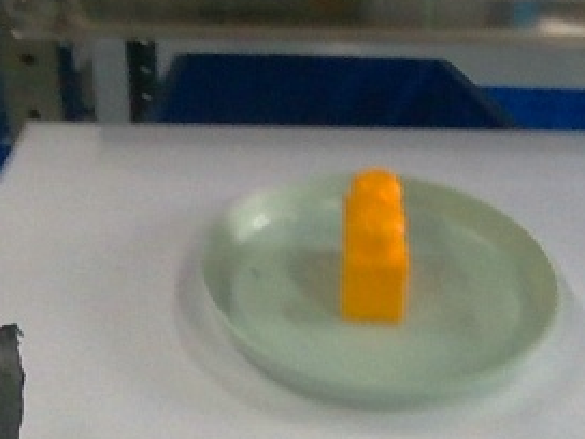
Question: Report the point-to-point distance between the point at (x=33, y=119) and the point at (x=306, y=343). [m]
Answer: Approx. 0.365 m.

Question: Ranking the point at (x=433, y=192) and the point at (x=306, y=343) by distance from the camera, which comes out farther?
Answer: The point at (x=433, y=192).

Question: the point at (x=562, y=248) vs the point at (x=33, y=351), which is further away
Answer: The point at (x=562, y=248).

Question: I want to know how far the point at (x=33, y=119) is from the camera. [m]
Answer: Approx. 0.680 m.

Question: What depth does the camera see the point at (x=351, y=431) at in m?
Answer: Approx. 0.375 m.

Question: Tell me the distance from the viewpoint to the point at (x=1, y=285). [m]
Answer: Approx. 0.449 m.

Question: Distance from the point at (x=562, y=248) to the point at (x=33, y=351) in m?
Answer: Approx. 0.293 m.

